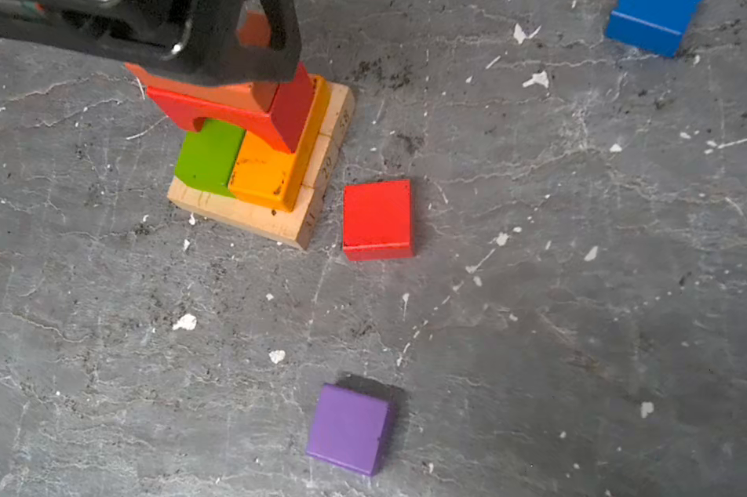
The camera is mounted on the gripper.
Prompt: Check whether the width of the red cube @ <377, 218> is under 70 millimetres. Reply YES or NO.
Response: YES.

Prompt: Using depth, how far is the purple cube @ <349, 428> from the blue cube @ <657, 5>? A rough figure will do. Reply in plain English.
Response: Around 208 millimetres, point to point.

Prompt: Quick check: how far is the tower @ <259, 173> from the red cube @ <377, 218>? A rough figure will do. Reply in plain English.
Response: Around 56 millimetres.

